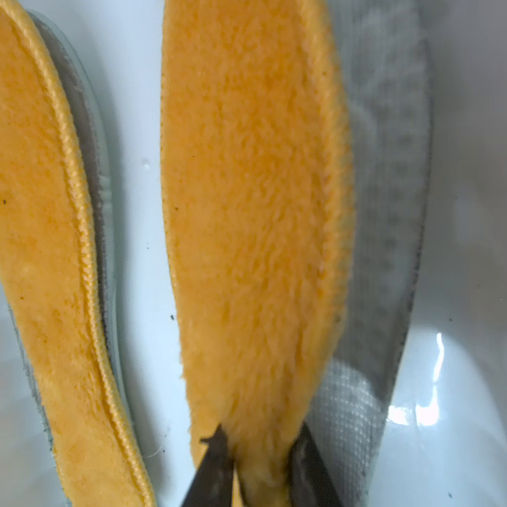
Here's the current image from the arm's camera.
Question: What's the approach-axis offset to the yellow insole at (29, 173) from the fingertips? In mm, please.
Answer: around 71 millimetres

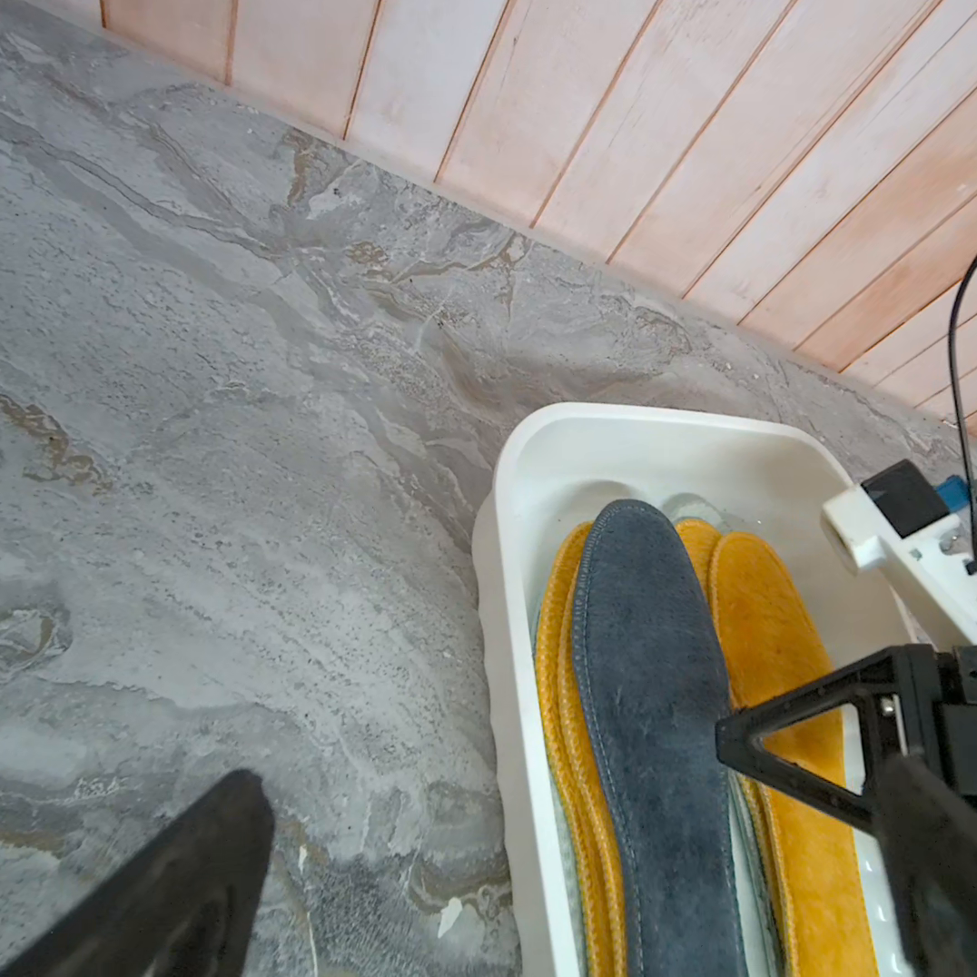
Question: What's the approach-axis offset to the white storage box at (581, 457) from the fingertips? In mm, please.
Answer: around 220 millimetres

